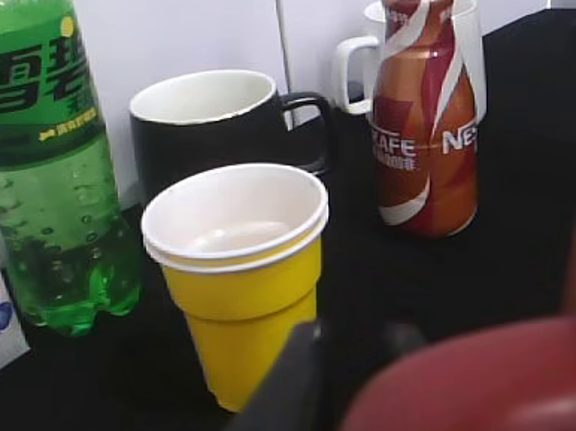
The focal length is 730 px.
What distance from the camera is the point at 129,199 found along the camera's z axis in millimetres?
484

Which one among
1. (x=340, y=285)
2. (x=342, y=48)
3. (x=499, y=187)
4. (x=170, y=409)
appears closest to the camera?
(x=170, y=409)

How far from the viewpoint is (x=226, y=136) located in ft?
1.237

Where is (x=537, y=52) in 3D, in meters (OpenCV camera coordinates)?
(0.234, -0.153, 0.670)

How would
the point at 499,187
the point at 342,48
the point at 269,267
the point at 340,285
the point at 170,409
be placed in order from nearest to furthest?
the point at 269,267 < the point at 170,409 < the point at 340,285 < the point at 499,187 < the point at 342,48

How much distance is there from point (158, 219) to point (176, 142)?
86 millimetres

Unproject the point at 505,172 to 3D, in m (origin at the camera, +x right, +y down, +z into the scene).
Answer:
(0.141, -0.028, 0.468)

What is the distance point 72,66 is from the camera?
32.0 cm

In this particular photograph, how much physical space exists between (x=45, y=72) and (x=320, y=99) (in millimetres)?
167

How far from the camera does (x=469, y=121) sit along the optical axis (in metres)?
0.385

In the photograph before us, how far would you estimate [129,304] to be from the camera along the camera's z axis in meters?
0.377

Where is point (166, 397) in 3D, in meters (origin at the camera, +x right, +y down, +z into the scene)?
(-0.051, 0.076, 0.319)

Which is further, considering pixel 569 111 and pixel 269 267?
pixel 569 111

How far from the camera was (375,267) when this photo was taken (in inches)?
15.27

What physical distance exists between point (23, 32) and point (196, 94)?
0.150 m

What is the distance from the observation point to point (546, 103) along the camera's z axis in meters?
0.560

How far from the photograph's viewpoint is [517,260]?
0.377 meters

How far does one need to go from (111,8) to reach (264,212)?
0.200 metres

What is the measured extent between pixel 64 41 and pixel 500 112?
353mm

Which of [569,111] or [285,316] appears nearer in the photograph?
[285,316]

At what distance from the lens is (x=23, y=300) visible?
14.40 inches

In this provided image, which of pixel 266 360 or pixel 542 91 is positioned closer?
pixel 266 360

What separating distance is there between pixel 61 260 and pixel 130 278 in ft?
0.125
